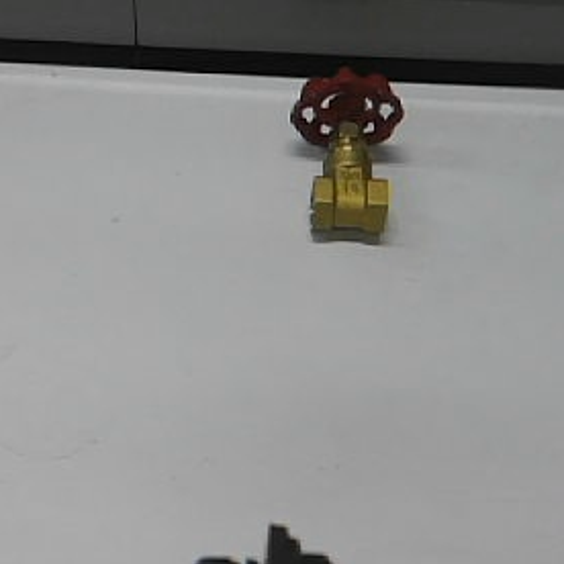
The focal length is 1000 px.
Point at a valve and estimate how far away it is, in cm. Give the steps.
Location: (346, 111)
Endpoints: (338, 227), (349, 70)
Span in the image = sqrt((349 - 338)**2 + (227 - 70)**2) = 157 px
True span ~ 7.3 cm
Distance = focal length * true span / span in the image = 1000 * 7.3 / 157 = 46.5 cm
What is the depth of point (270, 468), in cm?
37.8
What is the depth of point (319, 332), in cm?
42.2
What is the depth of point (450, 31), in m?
0.523
